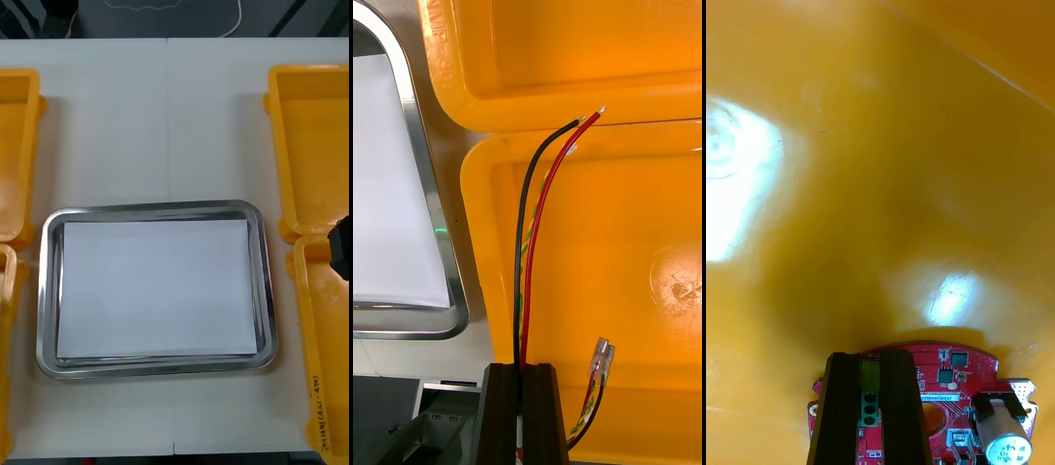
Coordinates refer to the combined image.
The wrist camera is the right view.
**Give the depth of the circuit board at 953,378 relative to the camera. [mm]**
110 mm

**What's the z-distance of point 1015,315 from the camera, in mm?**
108 mm

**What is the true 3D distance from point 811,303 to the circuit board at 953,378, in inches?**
2.5 in

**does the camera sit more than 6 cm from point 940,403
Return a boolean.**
true

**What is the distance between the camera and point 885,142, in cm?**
7.7 cm

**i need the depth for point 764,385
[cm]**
11.0 cm

